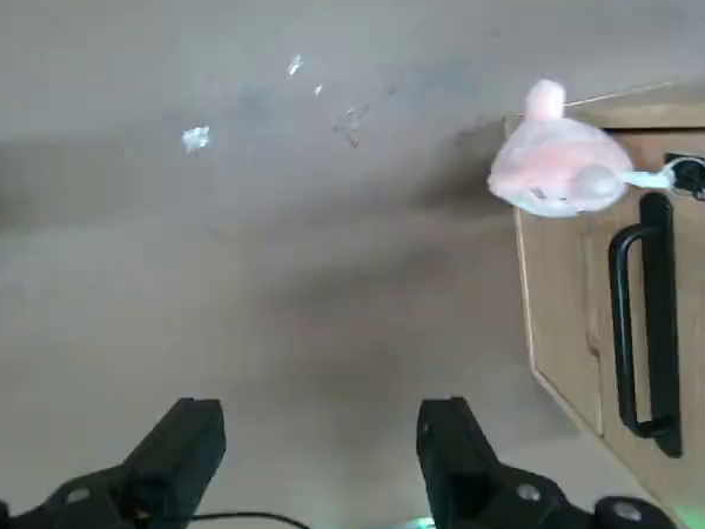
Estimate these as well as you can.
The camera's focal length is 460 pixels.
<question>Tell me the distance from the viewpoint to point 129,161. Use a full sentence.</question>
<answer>The range from the camera to point 129,161 is 50.5 cm.</answer>
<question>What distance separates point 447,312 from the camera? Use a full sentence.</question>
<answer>Relative to the camera, point 447,312 sits at a depth of 58.1 cm.</answer>
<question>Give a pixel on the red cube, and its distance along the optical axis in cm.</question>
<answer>No red cube in view, so I can't say.</answer>
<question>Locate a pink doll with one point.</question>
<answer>558,167</answer>
